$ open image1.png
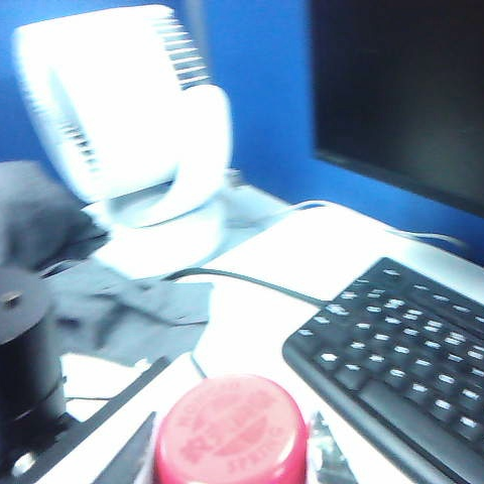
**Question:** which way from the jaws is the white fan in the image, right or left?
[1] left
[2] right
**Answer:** 1

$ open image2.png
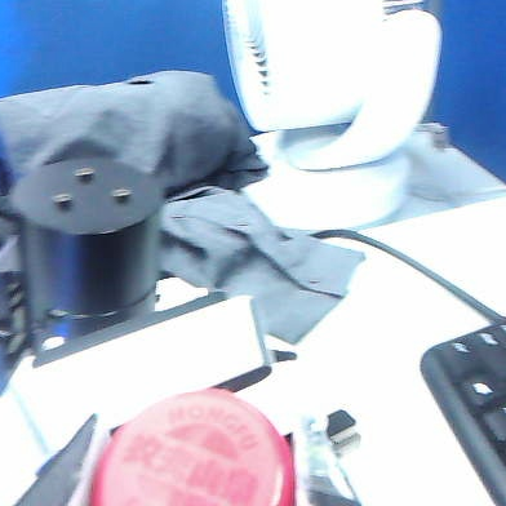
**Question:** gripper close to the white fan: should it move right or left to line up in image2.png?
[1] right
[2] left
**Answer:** 1

